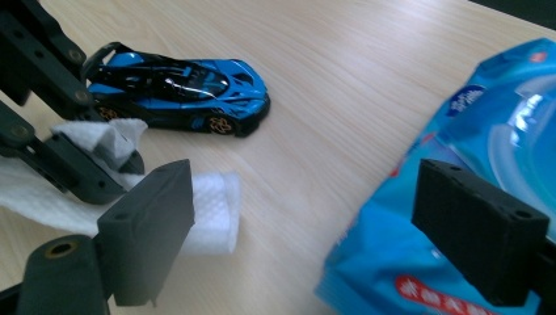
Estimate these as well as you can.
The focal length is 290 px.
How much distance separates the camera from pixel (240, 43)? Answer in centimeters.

30.3

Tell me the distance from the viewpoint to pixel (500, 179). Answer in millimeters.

114

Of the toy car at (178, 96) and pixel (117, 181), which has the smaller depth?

pixel (117, 181)

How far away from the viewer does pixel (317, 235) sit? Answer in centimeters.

17.6

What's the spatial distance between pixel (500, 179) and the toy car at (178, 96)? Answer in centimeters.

20.0

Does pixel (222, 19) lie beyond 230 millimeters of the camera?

yes

